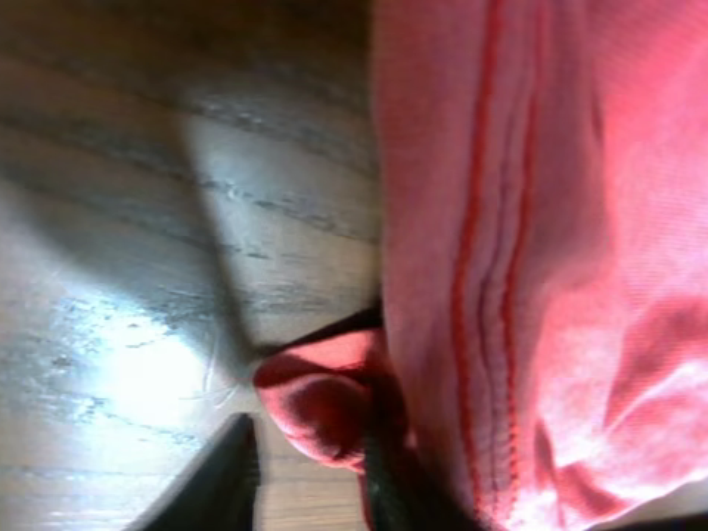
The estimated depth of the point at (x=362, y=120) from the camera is 6 cm.
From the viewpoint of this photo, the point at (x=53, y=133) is 5 cm away.
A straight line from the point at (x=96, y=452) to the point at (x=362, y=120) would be 9 cm long.
